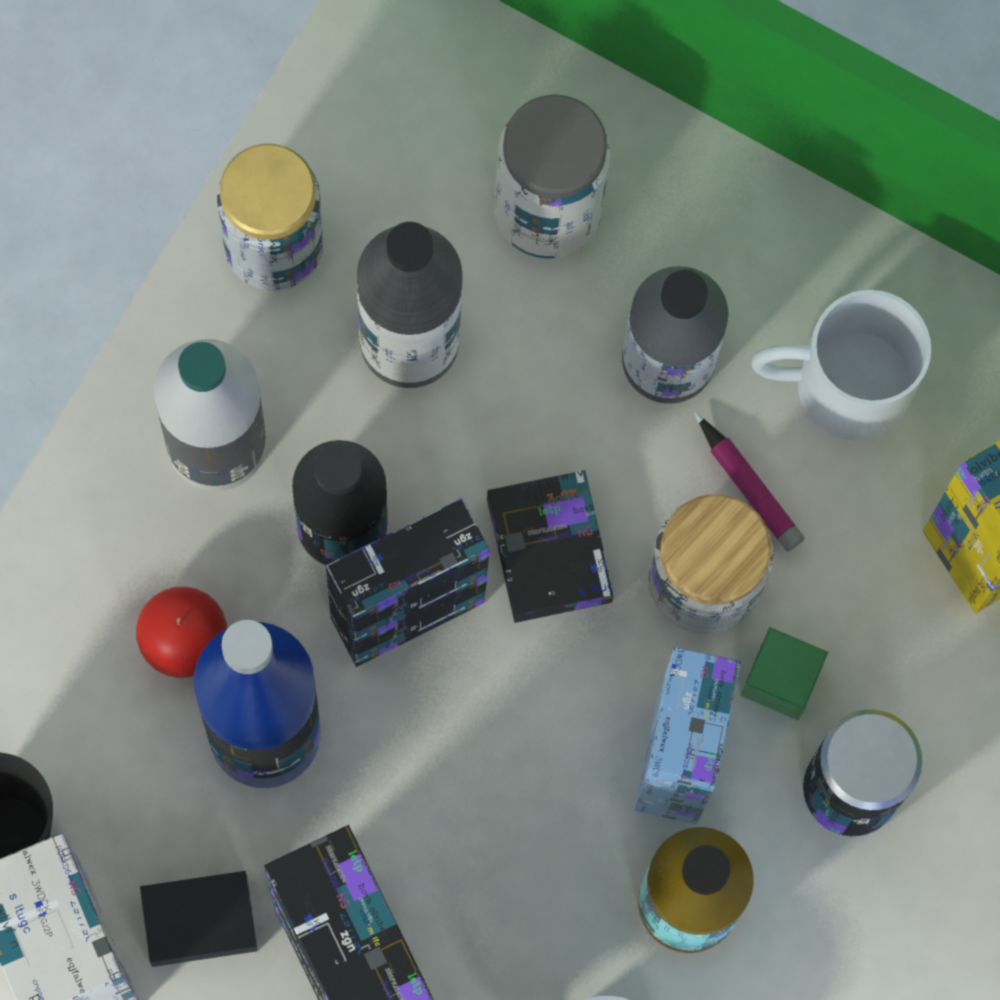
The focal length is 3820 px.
Operator: How far from the camera would you say the mug at pixel (x=856, y=364) is?
A) 2.66 m
B) 4.78 m
Robot: A)
Operator: Depth estimate for the can at pixel (x=862, y=772), please.
A) 3.75 m
B) 2.47 m
Robot: B)
Operator: I want to know how far the bottle at pixel (x=258, y=703) is from the camera.
A) 2.37 m
B) 8.25 m
C) 15.39 m
D) 4.42 m
Robot: A)
Operator: i need the depth for the spot at pixel (x=604, y=897)
A) 1.18 m
B) 5.60 m
C) 12.20 m
D) 2.57 m
Robot: D)
Operator: The spot at pixel (x=148, y=933) is how far from the camera?
A) 1.66 m
B) 1.09 m
C) 3.85 m
D) 2.53 m
Robot: D)
